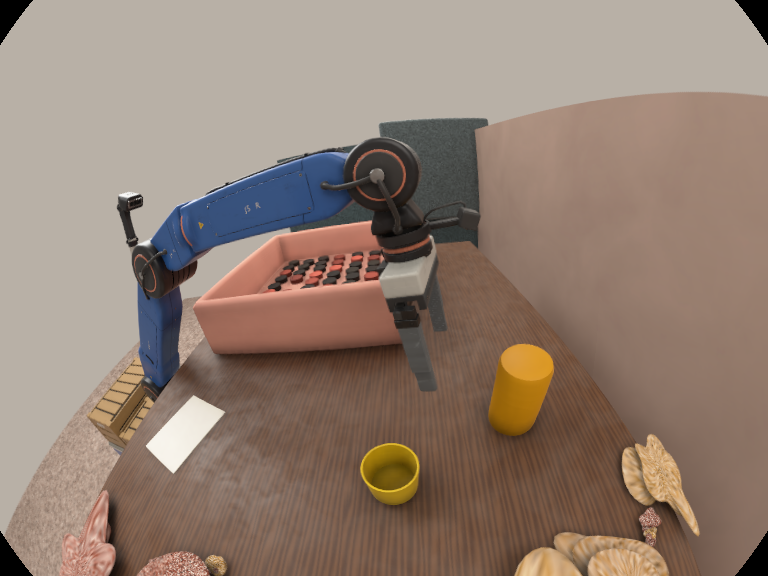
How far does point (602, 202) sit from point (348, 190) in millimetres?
895

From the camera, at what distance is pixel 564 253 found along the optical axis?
98.5 cm

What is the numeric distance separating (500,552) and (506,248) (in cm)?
167.1

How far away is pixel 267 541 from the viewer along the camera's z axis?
22.1 centimetres

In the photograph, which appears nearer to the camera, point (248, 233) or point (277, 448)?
point (248, 233)

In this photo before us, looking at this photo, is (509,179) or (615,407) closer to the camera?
(615,407)

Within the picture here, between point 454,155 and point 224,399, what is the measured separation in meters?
2.044

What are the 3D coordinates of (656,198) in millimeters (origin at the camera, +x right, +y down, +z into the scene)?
(734, -241, 446)

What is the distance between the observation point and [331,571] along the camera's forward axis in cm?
19.1

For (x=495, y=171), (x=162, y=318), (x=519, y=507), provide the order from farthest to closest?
(x=495, y=171) → (x=162, y=318) → (x=519, y=507)

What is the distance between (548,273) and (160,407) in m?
1.511

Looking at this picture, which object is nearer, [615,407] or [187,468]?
[187,468]

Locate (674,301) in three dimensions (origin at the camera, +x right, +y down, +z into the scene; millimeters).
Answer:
(763, 35, 426)

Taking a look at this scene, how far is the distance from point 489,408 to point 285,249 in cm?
99.3

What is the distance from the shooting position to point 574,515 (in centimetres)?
19.8

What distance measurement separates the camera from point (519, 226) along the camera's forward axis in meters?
1.389

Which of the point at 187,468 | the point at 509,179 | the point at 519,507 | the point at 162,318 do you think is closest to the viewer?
the point at 519,507

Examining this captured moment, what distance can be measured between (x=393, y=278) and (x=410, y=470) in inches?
10.22

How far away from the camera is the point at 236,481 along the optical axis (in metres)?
0.303

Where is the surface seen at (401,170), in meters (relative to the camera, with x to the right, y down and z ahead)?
(0.018, -0.120, 0.263)

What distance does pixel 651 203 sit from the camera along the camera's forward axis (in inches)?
18.47

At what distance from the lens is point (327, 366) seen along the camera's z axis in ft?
1.798

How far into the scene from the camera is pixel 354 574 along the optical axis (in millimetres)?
188
